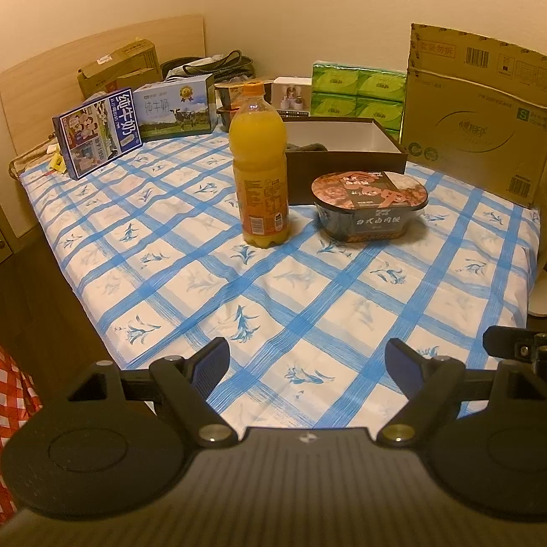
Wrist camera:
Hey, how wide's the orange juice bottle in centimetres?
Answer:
8 cm
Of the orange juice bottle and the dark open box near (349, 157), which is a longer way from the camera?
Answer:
the dark open box
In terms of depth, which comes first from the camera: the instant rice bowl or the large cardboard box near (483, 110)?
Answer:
the instant rice bowl
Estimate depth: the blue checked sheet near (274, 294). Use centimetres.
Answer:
46 cm
